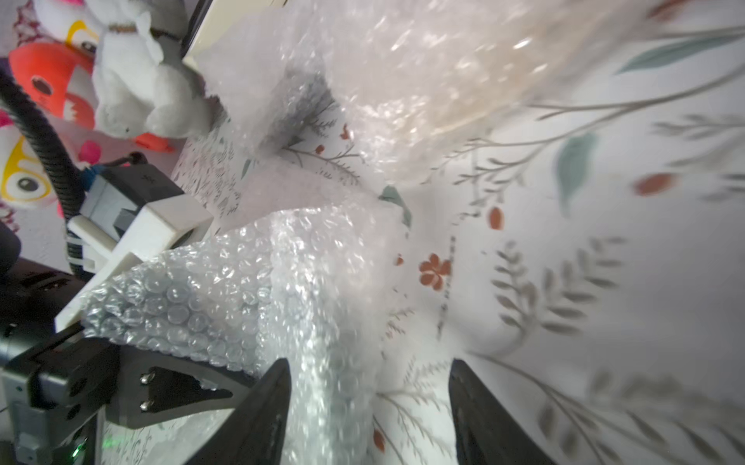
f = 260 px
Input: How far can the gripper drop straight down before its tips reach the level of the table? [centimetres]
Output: 3.6
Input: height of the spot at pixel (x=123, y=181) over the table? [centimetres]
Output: 10.7
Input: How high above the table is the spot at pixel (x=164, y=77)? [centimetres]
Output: 8.3
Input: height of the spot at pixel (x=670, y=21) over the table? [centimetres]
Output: 0.0
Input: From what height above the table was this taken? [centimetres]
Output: 12.0
